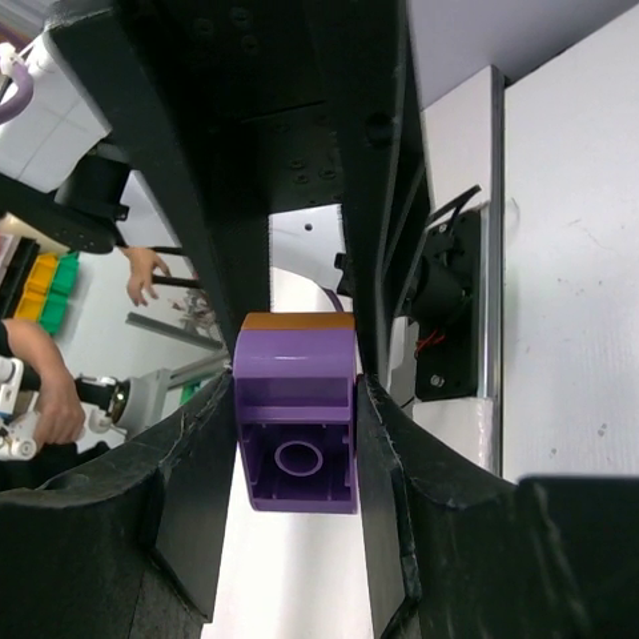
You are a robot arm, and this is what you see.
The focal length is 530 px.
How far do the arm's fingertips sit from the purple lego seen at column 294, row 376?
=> Roughly 17 millimetres
